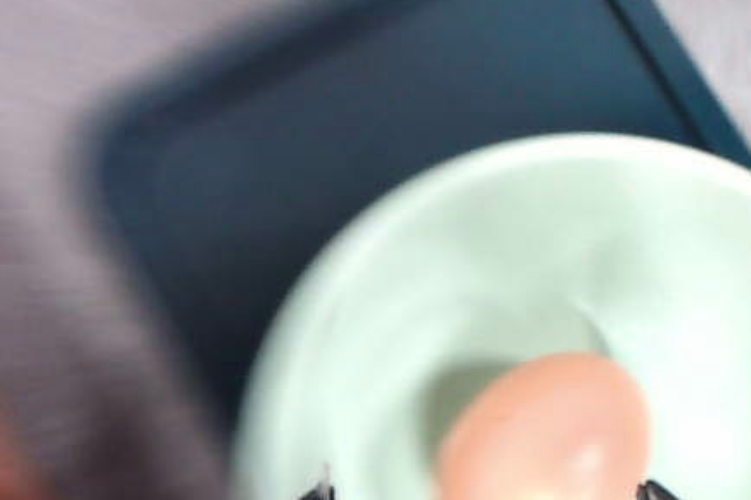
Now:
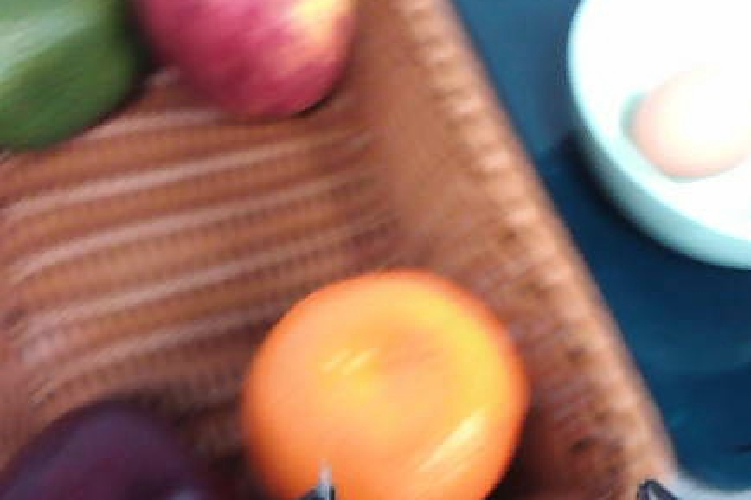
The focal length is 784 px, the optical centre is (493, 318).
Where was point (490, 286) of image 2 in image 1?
out of view
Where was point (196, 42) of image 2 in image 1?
out of view
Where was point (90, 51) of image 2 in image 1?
out of view
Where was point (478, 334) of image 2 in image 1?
out of view
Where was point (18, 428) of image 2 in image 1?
out of view
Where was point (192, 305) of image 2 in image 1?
out of view
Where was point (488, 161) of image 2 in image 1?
out of view
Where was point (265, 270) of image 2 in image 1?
out of view
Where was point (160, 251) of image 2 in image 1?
out of view
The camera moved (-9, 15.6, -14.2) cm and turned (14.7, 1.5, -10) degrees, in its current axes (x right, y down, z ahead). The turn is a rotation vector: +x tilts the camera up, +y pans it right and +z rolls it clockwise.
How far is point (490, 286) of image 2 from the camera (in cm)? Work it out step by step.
In image 1: out of view, so can't triangulate
Estimated depth ≈ 24.9 cm
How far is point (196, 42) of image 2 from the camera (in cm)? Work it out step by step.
In image 1: out of view, so can't triangulate
Estimated depth ≈ 25.3 cm
